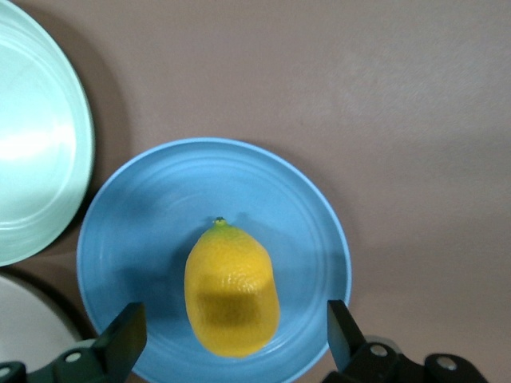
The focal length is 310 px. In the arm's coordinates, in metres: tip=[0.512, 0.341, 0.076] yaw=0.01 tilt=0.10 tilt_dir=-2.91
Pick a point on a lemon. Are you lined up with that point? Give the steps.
Lemon: pixel (231, 289)
Going straight down, the gripper lands at: (240, 294)
Offset right in the image ≈ -0.005 m
Offset up in the image ≈ 0.003 m
Image right, in the arm's axes = (cos(yaw), sin(yaw)) = (cos(0.01), sin(0.01)) = (1.000, 0.010)
Image up, in the arm's axes = (-sin(yaw), cos(yaw)) = (-0.010, 1.000)
Move = offset right * image right + offset up * image up = -0.005 * (1.000, 0.010) + 0.003 * (-0.010, 1.000) = (-0.005, 0.003) m
New position = tip + move = (0.512, 0.341) + (-0.005, 0.003) = (0.507, 0.344) m
Length of the move = sqrt((-0.005)^2 + 0.003^2) = 0.006 m
Lined up (within 0.02 m)? 0.006 < 0.02, so yes
